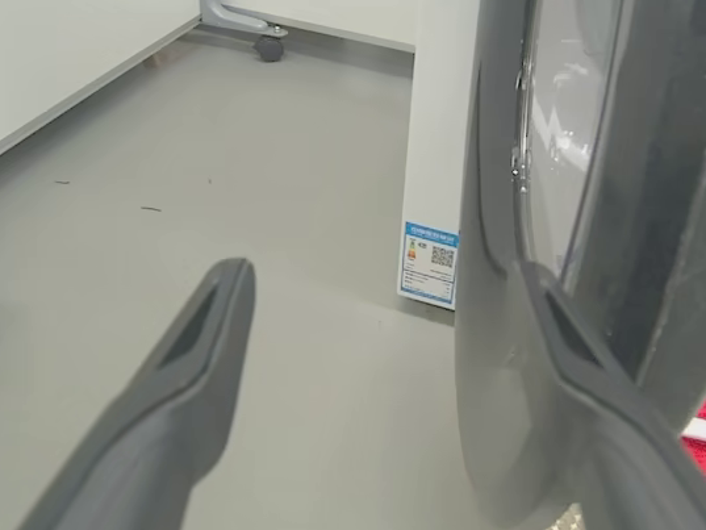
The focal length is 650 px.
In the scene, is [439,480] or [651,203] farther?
[439,480]

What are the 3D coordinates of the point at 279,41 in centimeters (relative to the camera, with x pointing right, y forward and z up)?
(-15.6, 133.0, 47.1)

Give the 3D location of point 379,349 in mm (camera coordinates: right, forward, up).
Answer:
(31, 747, -94)

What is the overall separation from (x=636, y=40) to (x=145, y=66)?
1329 mm

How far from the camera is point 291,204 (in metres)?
0.958

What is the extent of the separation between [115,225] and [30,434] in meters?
0.331

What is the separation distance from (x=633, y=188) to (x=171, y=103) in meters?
1.162

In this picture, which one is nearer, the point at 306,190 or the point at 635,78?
the point at 635,78

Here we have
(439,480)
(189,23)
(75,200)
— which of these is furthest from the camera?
(189,23)

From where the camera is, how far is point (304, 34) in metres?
1.435

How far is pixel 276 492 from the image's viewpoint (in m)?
0.615

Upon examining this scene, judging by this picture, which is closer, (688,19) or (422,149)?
(688,19)

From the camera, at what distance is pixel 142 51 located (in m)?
1.151

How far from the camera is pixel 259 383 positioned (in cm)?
70.8

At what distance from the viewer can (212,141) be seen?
108.7 centimetres

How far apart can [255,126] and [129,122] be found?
0.217 m

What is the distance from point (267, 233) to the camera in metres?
0.904

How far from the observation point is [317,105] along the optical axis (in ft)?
3.899

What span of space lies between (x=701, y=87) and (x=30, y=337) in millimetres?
777

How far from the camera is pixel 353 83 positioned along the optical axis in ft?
4.186

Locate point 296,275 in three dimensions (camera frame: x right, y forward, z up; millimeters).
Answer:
(-70, 841, -13)

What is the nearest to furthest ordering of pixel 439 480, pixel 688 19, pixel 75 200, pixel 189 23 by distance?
pixel 688 19
pixel 439 480
pixel 75 200
pixel 189 23

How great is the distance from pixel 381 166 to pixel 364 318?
34.0 cm
